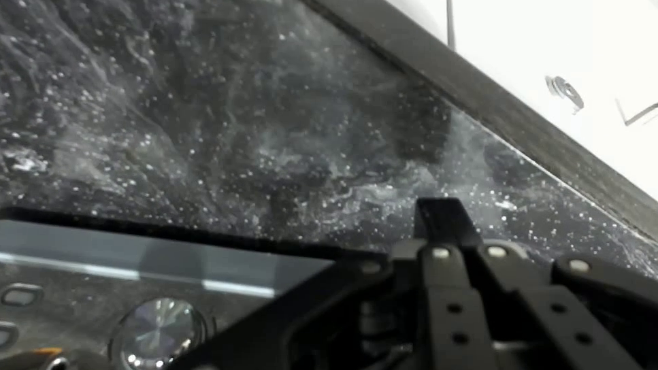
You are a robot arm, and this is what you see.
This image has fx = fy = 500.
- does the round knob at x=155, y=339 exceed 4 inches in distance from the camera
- Yes.
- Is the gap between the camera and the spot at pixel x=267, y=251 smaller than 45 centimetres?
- Yes.
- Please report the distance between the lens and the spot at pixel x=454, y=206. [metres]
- 0.158 metres.
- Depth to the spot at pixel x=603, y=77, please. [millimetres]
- 343 millimetres.
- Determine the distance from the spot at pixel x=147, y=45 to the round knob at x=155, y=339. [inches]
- 4.0 inches.
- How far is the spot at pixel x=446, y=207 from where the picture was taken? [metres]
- 0.157 metres.
